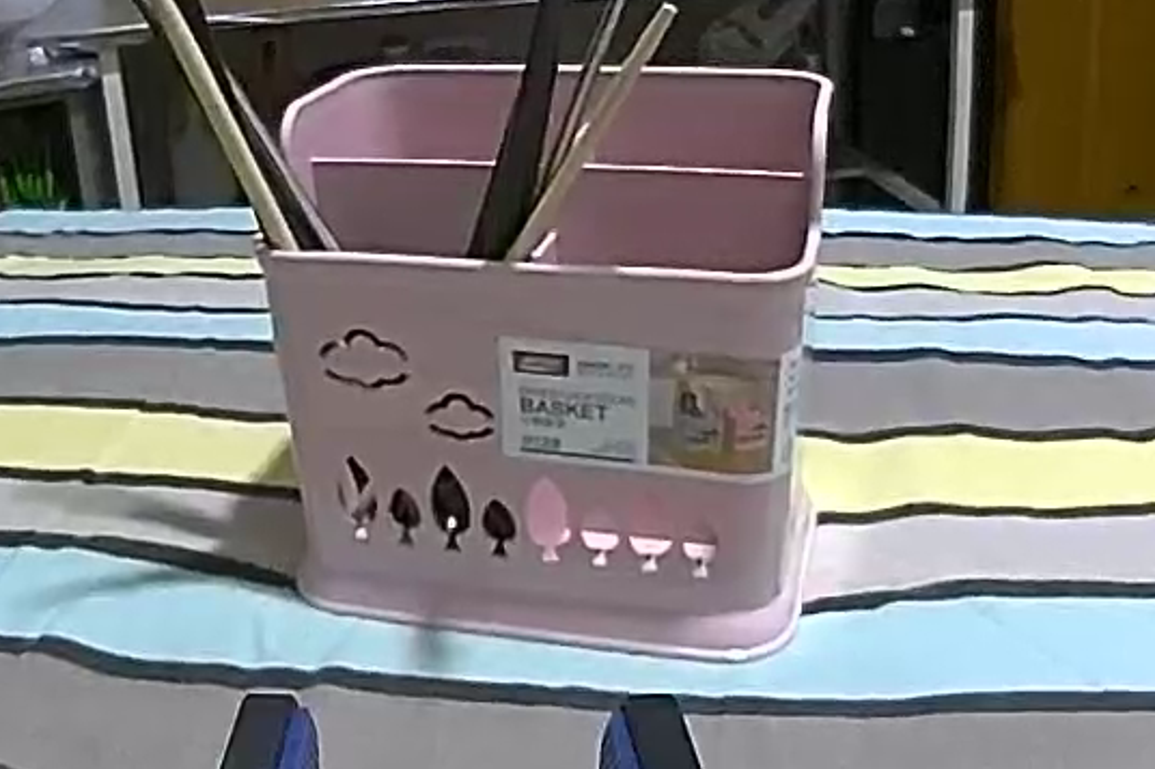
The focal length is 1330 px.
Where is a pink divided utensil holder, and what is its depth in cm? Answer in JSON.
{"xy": [559, 442], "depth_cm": 33.9}
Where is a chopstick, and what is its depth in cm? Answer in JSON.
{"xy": [546, 210], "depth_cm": 31.6}
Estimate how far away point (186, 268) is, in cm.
66.7
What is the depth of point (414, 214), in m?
0.371
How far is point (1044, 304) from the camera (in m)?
0.548
